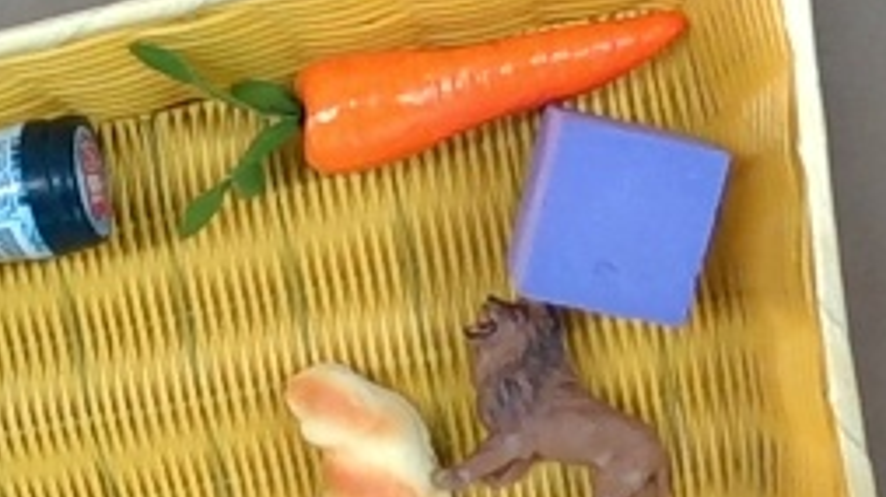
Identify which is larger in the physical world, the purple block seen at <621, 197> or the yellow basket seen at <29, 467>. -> yellow basket
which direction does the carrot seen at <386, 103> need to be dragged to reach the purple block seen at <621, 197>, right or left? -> right
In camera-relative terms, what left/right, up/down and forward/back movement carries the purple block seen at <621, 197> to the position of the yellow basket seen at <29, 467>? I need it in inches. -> left: 9.0 / down: 3.9 / forward: 3.4
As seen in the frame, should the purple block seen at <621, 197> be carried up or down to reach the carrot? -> up
